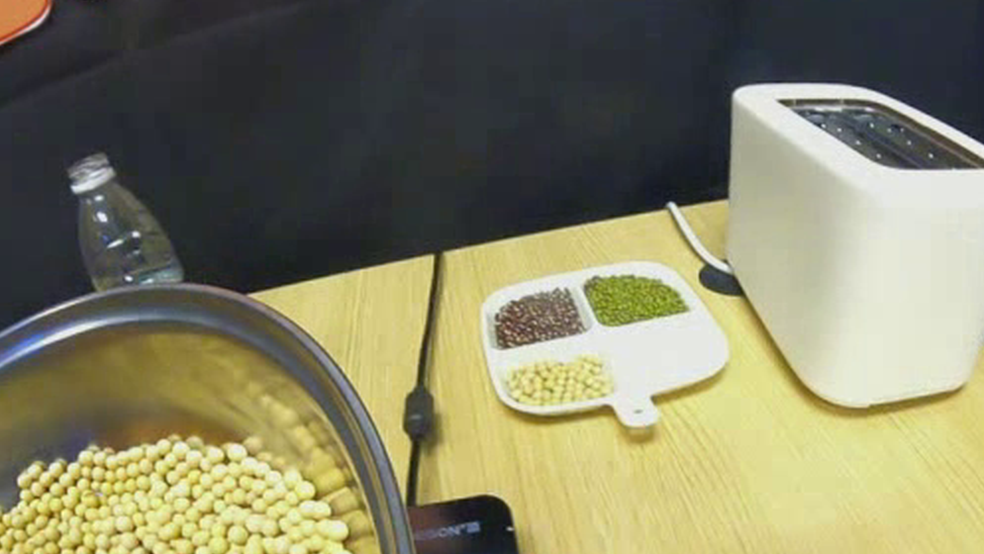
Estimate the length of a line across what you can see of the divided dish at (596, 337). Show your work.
Actual size ≈ 16.1 cm
Edge pixels: (490, 370), (722, 328)
Apparent size = √((722 - 490)² + (370 - 328)²) = 236 px
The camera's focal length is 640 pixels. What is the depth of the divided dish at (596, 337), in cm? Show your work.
Depth = focal length × actual size / apparent size = 640 × 16.1 / 236 = 43.7 cm
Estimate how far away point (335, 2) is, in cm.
51.1
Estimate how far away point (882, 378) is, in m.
0.316
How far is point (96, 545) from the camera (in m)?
0.186
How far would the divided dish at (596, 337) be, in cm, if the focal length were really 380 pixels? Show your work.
Depth = focal length × actual size / apparent size = 380 × 16.1 / 236 = 25.9 cm
